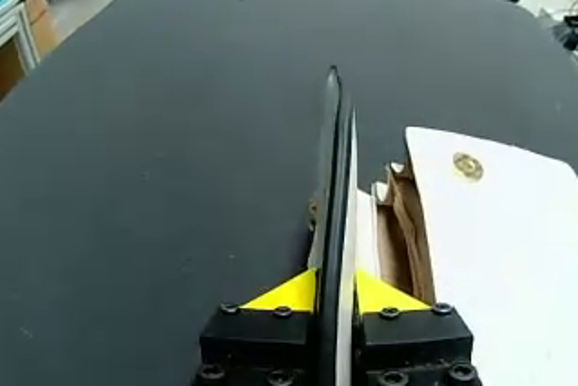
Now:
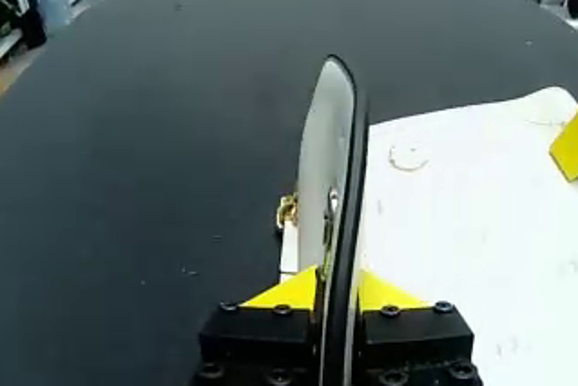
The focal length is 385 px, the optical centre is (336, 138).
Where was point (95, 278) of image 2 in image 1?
[131, 246]
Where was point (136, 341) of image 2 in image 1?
[163, 309]
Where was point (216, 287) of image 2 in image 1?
[241, 276]
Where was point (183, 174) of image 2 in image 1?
[226, 169]
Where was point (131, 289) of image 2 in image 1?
[164, 263]
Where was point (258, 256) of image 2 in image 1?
[282, 256]
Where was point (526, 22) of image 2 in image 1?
[560, 83]
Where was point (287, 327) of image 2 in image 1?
on the gripper
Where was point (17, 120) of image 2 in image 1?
[67, 77]
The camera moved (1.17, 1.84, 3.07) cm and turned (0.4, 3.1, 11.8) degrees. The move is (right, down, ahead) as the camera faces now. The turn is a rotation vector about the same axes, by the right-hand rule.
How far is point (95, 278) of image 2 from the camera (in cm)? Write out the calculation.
Same point in image 1: (131, 246)
Lens distortion: too large to triangulate
Depth ≈ 17.7 cm
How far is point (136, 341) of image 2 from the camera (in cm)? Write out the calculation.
Same point in image 1: (163, 309)
Lens distortion: too large to triangulate
Depth ≈ 15.1 cm
